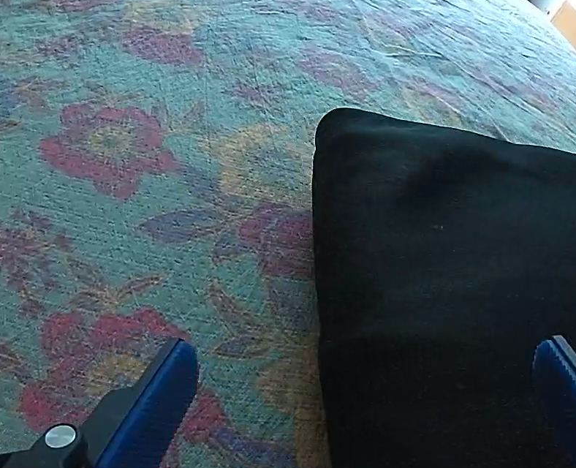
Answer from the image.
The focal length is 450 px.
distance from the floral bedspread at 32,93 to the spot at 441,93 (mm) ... 359
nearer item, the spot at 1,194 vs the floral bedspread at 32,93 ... spot at 1,194
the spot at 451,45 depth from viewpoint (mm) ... 521
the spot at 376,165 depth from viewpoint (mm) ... 234
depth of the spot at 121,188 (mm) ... 205
